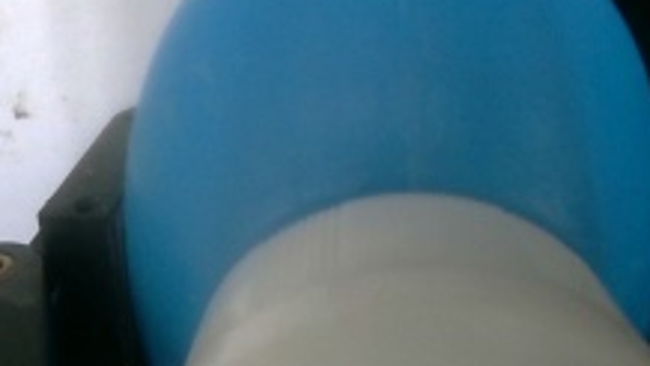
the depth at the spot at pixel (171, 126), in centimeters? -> About 8.6 centimeters
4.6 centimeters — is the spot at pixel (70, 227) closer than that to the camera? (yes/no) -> No
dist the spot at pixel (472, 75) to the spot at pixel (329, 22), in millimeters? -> About 19 millimeters
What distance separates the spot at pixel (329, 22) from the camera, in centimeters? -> About 8.1 centimeters
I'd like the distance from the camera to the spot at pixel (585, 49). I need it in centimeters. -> About 8.5 centimeters
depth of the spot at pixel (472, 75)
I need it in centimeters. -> About 8.0 centimeters
